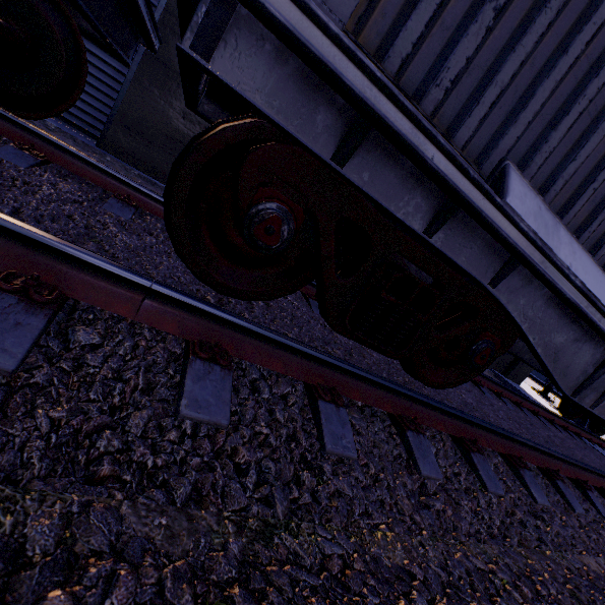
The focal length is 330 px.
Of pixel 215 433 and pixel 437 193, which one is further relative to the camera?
pixel 437 193

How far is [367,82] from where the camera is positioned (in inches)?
51.7

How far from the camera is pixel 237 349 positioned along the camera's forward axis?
5.73ft

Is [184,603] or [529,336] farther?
[529,336]

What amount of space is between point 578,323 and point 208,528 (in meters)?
3.09

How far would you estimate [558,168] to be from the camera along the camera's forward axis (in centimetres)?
207

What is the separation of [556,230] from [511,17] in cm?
126

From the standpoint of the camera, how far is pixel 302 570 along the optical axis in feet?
3.64

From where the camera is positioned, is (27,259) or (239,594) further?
(27,259)

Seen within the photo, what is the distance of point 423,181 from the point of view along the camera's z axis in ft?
5.66

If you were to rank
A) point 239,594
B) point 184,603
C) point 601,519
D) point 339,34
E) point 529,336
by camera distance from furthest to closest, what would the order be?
point 601,519 → point 529,336 → point 339,34 → point 239,594 → point 184,603

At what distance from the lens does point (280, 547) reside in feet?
3.76

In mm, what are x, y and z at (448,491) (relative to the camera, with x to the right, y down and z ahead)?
(918, 1186, 2089)

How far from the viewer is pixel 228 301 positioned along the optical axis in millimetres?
2471

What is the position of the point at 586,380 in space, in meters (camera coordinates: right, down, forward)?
(2.66, 0.73, 3.12)

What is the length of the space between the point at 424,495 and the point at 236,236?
183 centimetres

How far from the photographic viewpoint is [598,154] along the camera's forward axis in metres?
2.13

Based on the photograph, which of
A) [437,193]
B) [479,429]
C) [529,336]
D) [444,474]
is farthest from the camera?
[479,429]

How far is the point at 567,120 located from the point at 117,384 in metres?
2.75

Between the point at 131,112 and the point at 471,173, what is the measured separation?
17.9 feet

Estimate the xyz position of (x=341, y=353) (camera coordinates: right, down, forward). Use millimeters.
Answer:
(349, 459, 2977)

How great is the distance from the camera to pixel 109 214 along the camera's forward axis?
104 inches

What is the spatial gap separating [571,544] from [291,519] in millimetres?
2697
